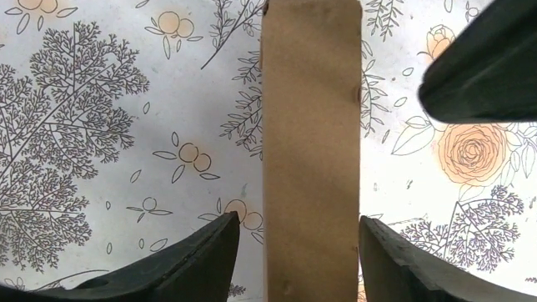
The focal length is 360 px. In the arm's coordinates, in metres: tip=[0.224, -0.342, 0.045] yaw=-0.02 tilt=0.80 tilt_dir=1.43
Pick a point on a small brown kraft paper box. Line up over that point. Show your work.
Small brown kraft paper box: pixel (310, 39)
Spot straight below the gripper: (295, 225)
Gap right in the image ≈ -0.002 m
Gap up in the image ≈ 0.059 m
Image right, in the arm's axes = (cos(yaw), sin(yaw)) = (cos(-0.02), sin(-0.02)) = (1.000, -0.020)
Image up, in the arm's axes = (-sin(yaw), cos(yaw)) = (0.020, 1.000)
Move = gap right × image right + gap up × image up = -0.002 × (1.000, -0.020) + 0.059 × (0.020, 1.000) = (-0.001, 0.059) m
Target = tip + move = (0.224, -0.342) + (-0.001, 0.059) = (0.223, -0.283) m
Length of the move = √((-0.001)² + 0.059²) = 0.059 m
Lined up to begin with (within 0.02 m)? 0.059 ≥ 0.02, so no
